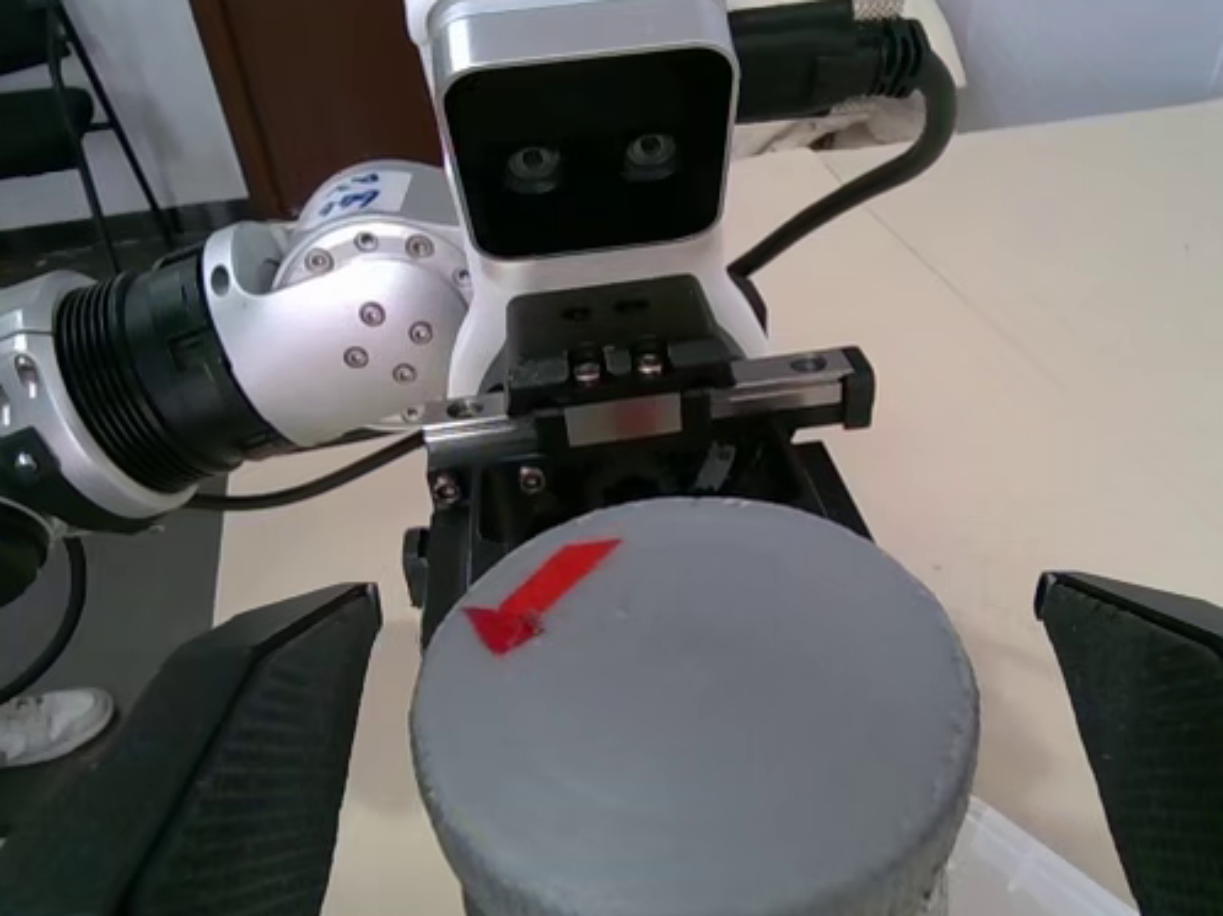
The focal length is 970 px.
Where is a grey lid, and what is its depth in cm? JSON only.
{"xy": [698, 789], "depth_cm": 7.2}
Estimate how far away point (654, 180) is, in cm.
15.2
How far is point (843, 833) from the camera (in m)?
0.069
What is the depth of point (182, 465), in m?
0.255
